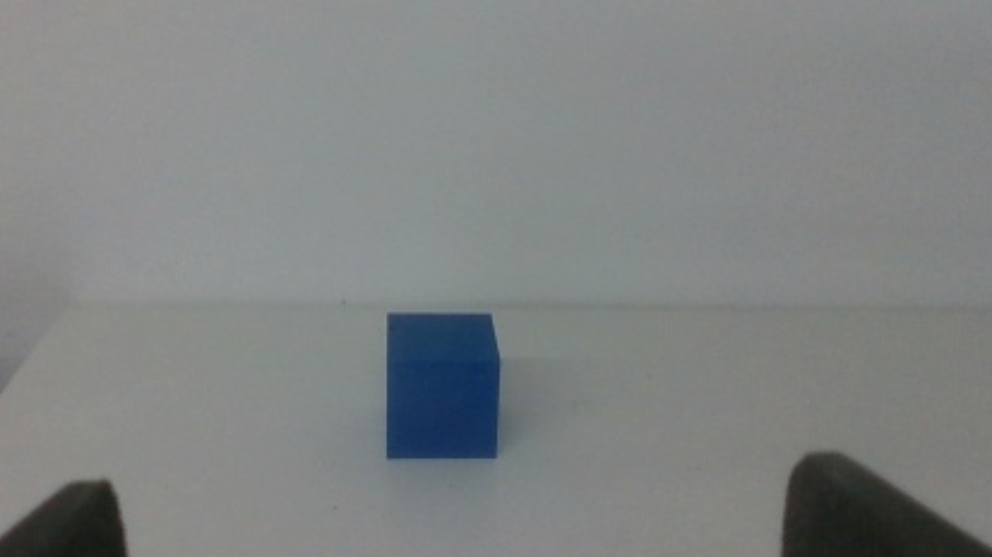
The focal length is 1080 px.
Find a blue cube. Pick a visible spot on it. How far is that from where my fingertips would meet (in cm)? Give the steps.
Where the fingertips would meet: at (476, 535), depth ≈ 11.9 cm
Blue cube: at (443, 349), depth ≈ 48.4 cm
Forward = object depth - fingertip depth = 48.4 - 11.9 = 36.5 cm
Right of the fingertips ≈ -0.3 cm
Down from the fingertips ≈ 0.5 cm
Straight-line distance = √(forward² + right² + down²) = √(36.5² + (-0.3)² + 0.5²) = 36.5 cm
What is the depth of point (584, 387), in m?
0.564
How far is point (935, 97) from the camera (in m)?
0.602
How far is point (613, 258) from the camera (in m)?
0.641
